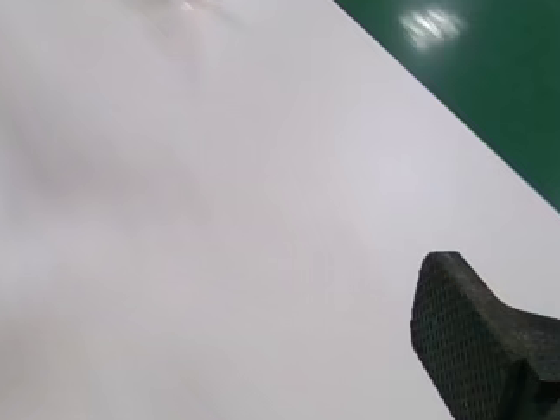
Q1. Camera-to-surface at (165, 87) range?
1: 359 mm 2: 175 mm 3: 735 mm
A1. 3

Q2. How far back from the lens is the surface at (4, 108)?
1: 709 mm 2: 454 mm
A2. 1

Q3. The surface at (161, 154) from the surface at (165, 87), distance?
1: 62 mm 2: 148 mm 3: 96 mm
A3. 3

Q4. Give the depth of the surface at (244, 99) relative to the camera.
1: 1117 mm 2: 722 mm 3: 467 mm 4: 1728 mm
A4. 2

Q5. Camera distance of the surface at (161, 154)?
1: 670 mm 2: 955 mm 3: 470 mm
A5. 1

Q6. I need to know which of the surface at (351, 178) and the surface at (206, 49) is farther from the camera.
1: the surface at (351, 178) 2: the surface at (206, 49)
A6. 2

Q7. Where along the depth axis is the surface at (199, 37), counting from the camera?
1: 793 mm 2: 1507 mm
A7. 1

